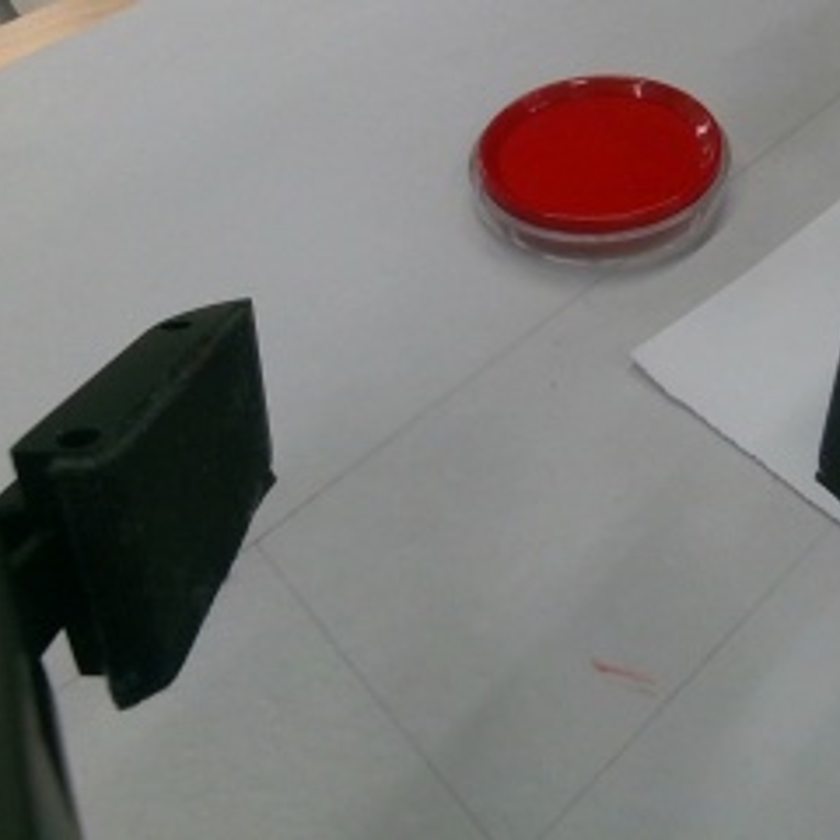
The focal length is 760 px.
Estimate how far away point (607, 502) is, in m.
0.179
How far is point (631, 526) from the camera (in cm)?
17.5
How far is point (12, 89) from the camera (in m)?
0.328
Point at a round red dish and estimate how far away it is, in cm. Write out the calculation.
Location: (603, 152)
Edge pixels: (474, 155), (726, 166)
Apparent size = √((726 - 474)² + (166 - 155)²) = 252 px
Physical size ≈ 7.6 cm
Depth = focal length · physical size / apparent size = 760 · 7.6 / 252 = 22.9 cm
